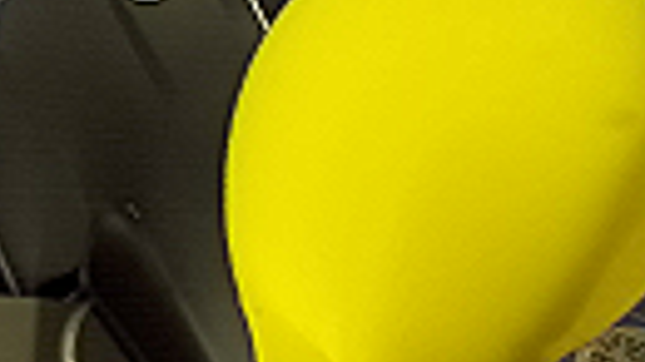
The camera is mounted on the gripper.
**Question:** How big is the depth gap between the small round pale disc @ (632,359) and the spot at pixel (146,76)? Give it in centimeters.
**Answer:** 31.7 centimeters

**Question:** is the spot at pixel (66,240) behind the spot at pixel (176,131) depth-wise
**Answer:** yes

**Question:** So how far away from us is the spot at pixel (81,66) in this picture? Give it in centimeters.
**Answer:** 32.4 centimeters

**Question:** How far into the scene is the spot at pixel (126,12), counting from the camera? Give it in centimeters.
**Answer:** 29.9 centimeters

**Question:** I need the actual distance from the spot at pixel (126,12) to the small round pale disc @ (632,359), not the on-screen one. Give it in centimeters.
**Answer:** 77.5 centimeters

